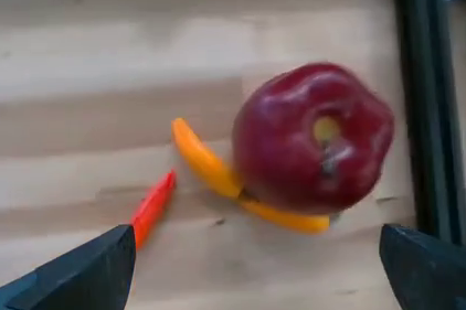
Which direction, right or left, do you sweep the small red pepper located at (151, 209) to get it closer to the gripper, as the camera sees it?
Right.
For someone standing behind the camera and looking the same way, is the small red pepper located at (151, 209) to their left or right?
Left.
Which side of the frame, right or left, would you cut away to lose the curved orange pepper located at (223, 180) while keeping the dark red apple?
Left.
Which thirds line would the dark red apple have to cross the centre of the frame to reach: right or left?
Left.
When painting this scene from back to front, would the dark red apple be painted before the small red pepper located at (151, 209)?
No.
